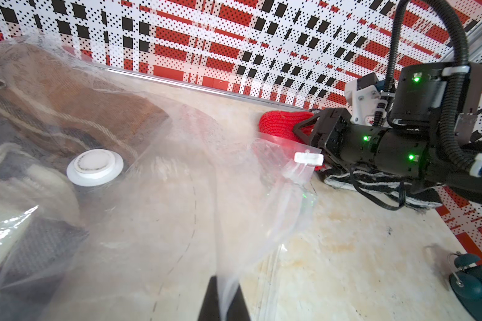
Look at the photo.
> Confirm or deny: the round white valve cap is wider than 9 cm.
no
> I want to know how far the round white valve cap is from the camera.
about 22.6 cm
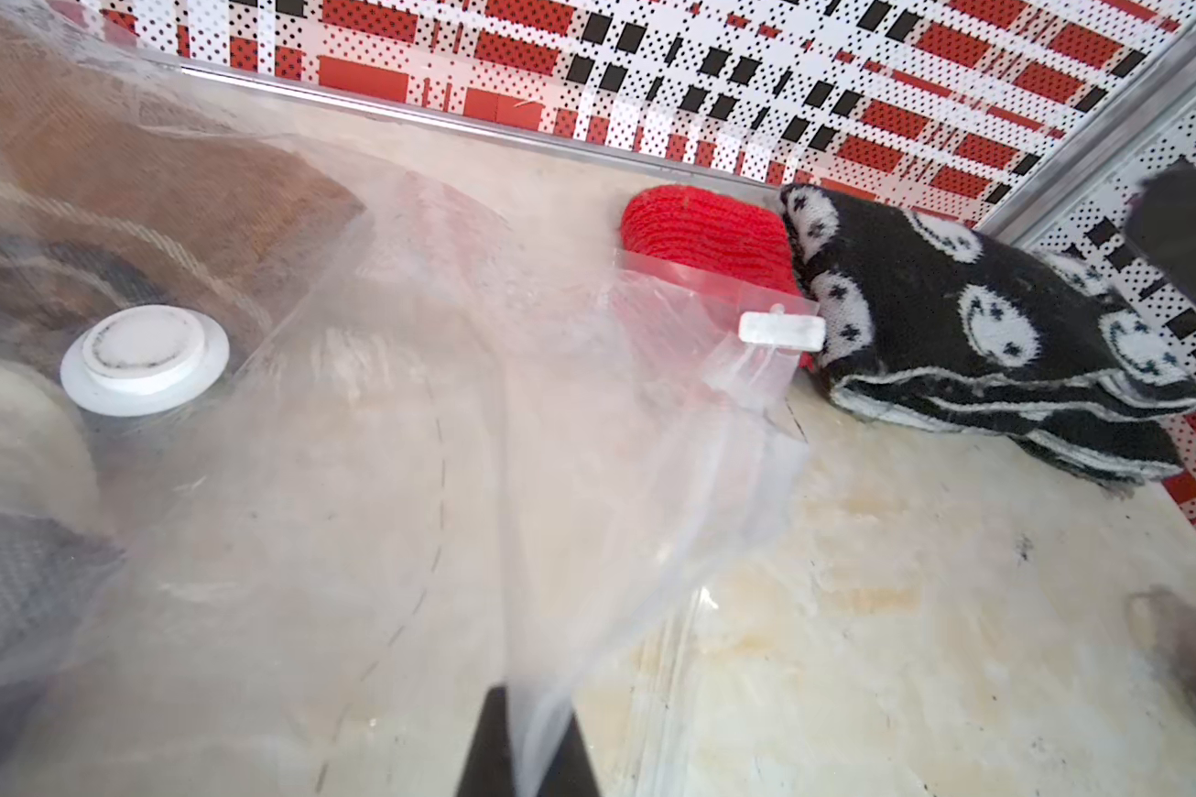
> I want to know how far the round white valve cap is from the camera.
about 22.2 cm
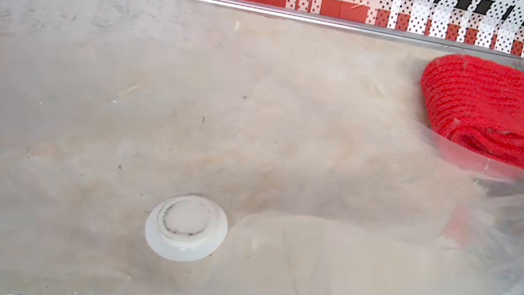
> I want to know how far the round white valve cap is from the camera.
about 27.2 cm
